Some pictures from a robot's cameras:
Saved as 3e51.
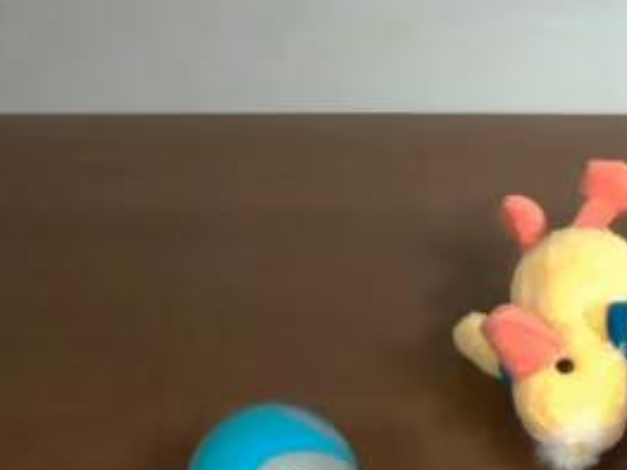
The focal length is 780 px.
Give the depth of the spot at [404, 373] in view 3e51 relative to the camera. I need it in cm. Around 35.8 cm.
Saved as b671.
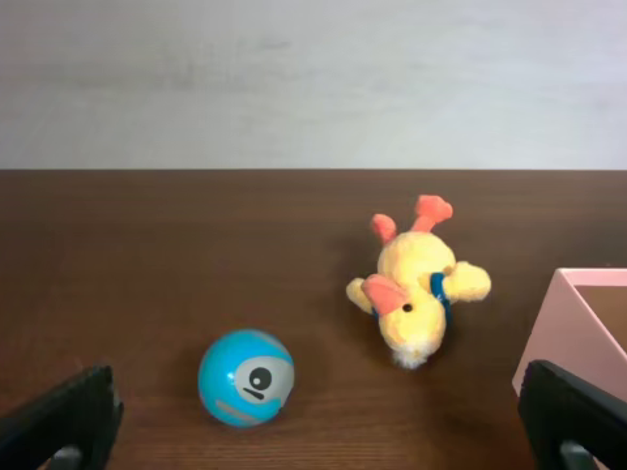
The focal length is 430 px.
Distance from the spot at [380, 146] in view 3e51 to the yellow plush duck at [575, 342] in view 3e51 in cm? Around 29.2 cm.
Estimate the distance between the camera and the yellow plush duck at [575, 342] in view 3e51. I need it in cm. Around 29.9 cm.
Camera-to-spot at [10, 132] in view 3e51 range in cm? Around 60.8 cm.
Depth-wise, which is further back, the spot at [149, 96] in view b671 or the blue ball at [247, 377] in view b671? The spot at [149, 96] in view b671.
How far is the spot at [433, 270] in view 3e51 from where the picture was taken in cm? Around 42.9 cm.
